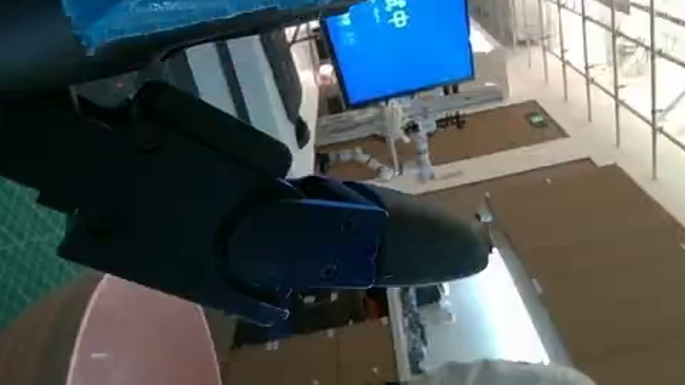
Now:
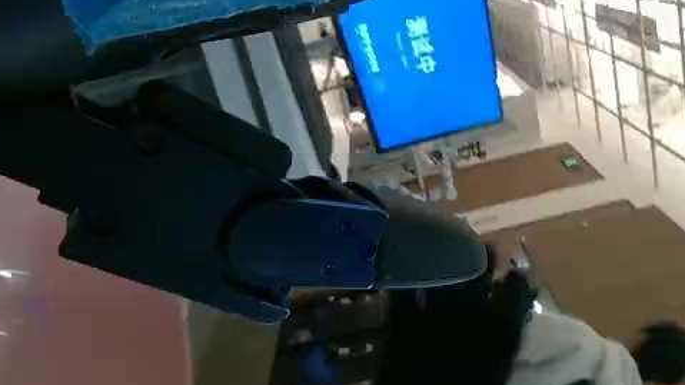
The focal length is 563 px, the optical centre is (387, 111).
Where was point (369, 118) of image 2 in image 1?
[339, 70]
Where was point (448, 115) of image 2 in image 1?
[419, 71]
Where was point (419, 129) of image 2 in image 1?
[390, 84]
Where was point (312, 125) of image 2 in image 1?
[281, 78]
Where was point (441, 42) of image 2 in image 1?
out of view
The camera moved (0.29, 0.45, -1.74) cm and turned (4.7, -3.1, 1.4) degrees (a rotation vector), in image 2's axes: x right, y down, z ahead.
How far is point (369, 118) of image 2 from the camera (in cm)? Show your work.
Same point in image 1: (339, 70)
Lens distortion: small
With the camera's turn undone = (339, 70) rotated by (-4.7, 3.1, -1.4) degrees = (369, 117)
Shift in y = 117 - 118 = -1 px, too small to triangulate
Estimated depth ≈ 142.3 cm
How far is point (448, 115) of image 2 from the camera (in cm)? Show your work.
Same point in image 1: (419, 71)
Lens distortion: small
With the camera's turn undone = (419, 71) rotated by (-4.7, 3.1, -1.4) degrees = (449, 116)
Shift in x = 449 - 448 = 1 px, too small to triangulate
Estimated depth ≈ 143.8 cm
